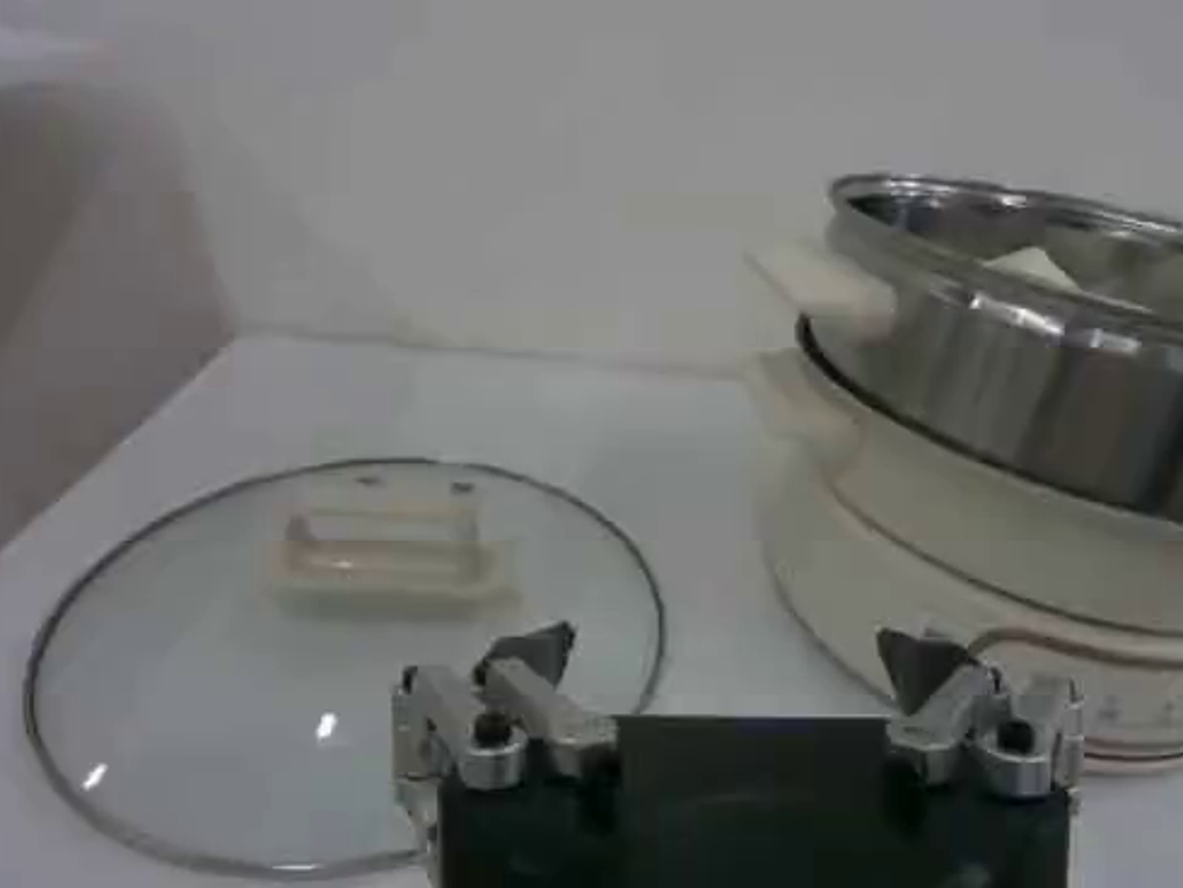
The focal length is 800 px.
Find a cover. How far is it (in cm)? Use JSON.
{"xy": [191, 698], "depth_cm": 34.4}
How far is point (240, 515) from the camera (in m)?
0.455
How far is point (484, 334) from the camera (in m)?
0.690
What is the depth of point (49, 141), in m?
0.594
